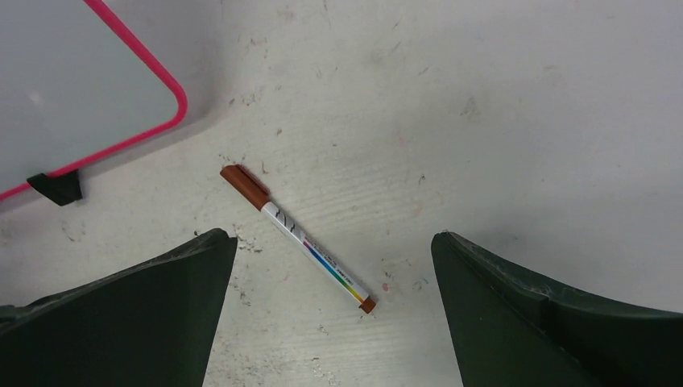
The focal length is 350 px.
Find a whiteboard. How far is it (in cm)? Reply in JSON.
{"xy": [91, 96], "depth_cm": 21.6}
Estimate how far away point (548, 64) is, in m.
0.218
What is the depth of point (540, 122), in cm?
21.7
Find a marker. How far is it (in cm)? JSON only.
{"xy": [235, 173], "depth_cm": 25.0}
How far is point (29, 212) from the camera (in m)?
0.298
